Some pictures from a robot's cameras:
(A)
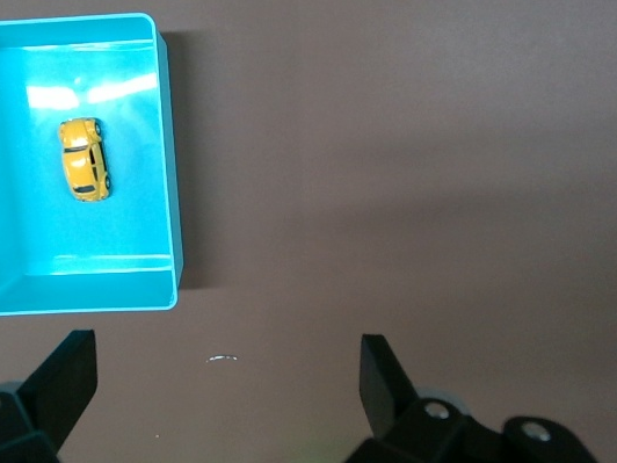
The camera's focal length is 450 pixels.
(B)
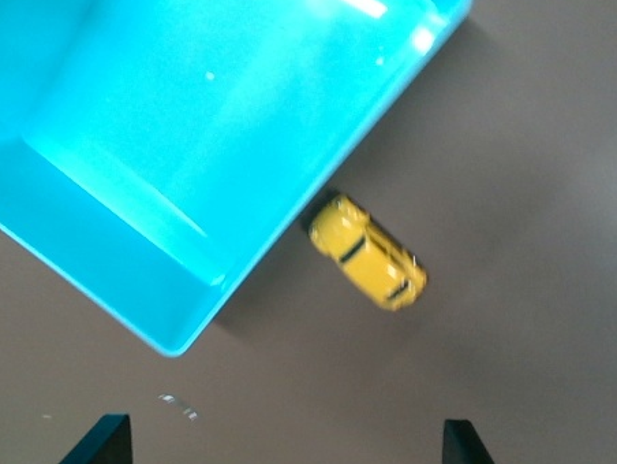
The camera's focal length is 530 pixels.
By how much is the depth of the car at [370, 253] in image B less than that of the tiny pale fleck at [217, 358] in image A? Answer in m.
0.211 m
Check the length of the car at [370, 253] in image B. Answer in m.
0.109 m
